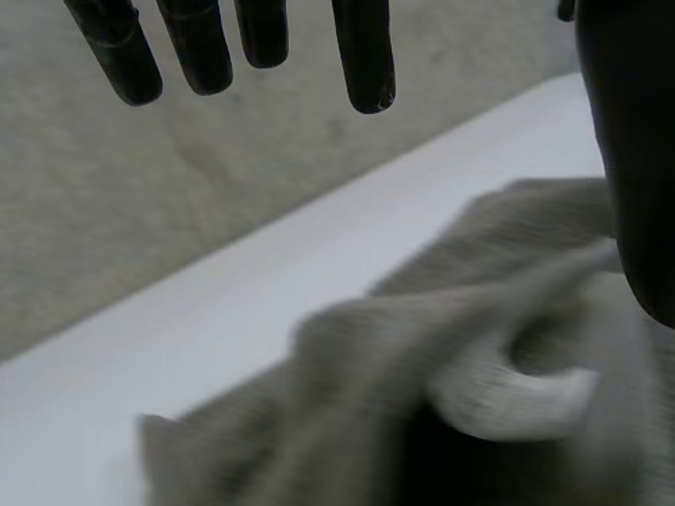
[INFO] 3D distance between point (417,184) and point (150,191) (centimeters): 30.0
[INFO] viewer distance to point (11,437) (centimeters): 41.1
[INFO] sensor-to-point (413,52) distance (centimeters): 76.0
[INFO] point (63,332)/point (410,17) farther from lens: point (410,17)
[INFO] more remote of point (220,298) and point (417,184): point (417,184)
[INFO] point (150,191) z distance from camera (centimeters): 60.6
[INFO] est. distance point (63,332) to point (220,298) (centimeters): 18.7
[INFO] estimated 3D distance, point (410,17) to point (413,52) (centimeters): 4.8
